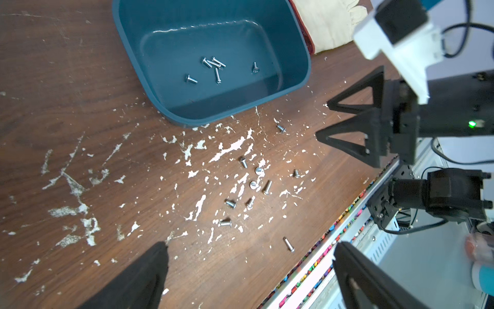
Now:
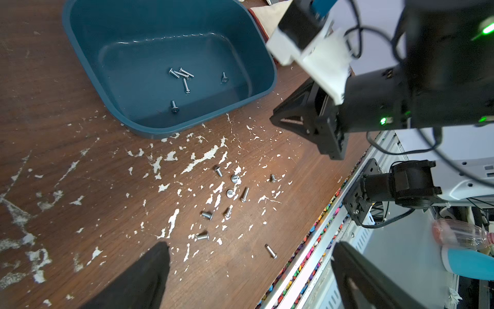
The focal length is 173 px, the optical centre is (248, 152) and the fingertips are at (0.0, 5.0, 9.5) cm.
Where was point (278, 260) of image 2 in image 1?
[294, 253]
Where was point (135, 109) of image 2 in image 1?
[170, 98]
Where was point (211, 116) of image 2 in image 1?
[241, 109]
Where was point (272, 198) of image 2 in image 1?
[293, 193]
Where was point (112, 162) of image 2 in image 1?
[149, 146]
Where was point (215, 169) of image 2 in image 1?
[241, 160]
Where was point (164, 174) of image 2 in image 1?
[193, 161]
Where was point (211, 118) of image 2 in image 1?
[241, 111]
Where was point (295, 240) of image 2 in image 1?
[313, 237]
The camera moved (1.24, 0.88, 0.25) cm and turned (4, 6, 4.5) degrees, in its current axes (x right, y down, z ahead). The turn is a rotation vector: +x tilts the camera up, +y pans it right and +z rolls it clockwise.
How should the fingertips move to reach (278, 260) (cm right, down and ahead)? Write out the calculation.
In image 1: (294, 253)
Lens distortion: small
Corrected for the turn = (294, 253) rotated by (-4, -6, -4.5) degrees = (285, 264)
Shift in x = 285 − 278 = 7 px, too small to triangulate
Depth by eye ≈ 29.3 cm
Right of the camera ≈ 4.9 cm
Down from the camera ≈ 17.1 cm
From the fingertips = (right, down, depth) − fingertips = (4.9, 17.1, 29.3) − (0.0, 5.0, 9.5) = (4.9, 12.1, 19.8) cm
Between the fingers? no
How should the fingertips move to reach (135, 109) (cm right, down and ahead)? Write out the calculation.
In image 1: (170, 98)
Lens distortion: small
Corrected for the turn = (170, 98) rotated by (-4, -6, -4.5) degrees = (145, 116)
Shift in x = 145 − 135 = 10 px
Pixels from centre = 145 − 248 = -103 px
Depth = (focal length × move right − pixels from centre × move ahead) / shift = (173 × 1.24 − (-103) × 0.25) / 10 = (214.52 − (-25.75)) / 10 = 240.27 / 10 = 24.0 cm
Right of the camera ≈ -15.8 cm
Down from the camera ≈ -5.6 cm
From the fingertips = (right, down, depth) − fingertips = (-15.8, -5.6, 24.0) − (0.0, 5.0, 9.5) = (-15.8, -10.6, 14.5) cm
Between the fingers? no
